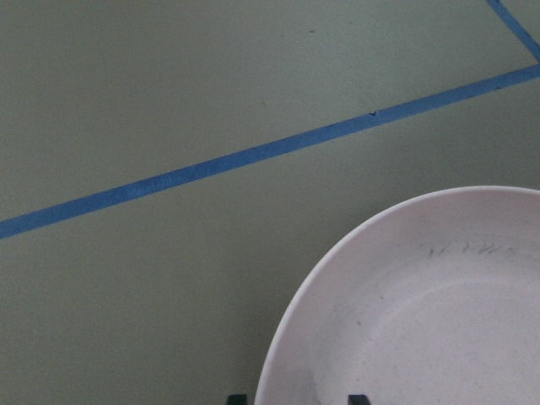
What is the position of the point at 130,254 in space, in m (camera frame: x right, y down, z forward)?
(-0.071, 0.025, 0.199)

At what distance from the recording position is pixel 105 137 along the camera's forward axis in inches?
8.93

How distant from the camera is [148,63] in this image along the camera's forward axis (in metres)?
0.251

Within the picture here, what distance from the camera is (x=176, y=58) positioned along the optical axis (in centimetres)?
25.3

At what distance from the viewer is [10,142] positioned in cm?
22.3

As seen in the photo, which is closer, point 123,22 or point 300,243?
point 300,243

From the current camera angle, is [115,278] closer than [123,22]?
Yes

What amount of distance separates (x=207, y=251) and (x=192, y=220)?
0.019 m

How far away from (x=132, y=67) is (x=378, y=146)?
161mm

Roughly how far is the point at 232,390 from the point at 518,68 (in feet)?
0.877

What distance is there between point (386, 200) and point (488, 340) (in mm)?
83

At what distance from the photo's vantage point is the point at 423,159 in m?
0.228

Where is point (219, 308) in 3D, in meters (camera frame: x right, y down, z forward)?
(-0.024, 0.050, 0.189)

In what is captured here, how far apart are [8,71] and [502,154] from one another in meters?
0.307

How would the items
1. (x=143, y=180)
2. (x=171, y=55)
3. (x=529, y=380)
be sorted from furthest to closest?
(x=171, y=55), (x=143, y=180), (x=529, y=380)

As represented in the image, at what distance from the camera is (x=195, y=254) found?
0.655ft

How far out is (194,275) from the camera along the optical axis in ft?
0.641

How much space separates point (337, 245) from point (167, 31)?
0.188 m

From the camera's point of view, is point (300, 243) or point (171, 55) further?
point (171, 55)

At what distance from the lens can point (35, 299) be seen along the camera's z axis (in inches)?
7.38

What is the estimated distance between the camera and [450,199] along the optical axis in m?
0.185

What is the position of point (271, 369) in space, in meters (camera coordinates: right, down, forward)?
(0.000, 0.066, 0.156)

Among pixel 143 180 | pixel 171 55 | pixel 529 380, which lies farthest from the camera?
pixel 171 55
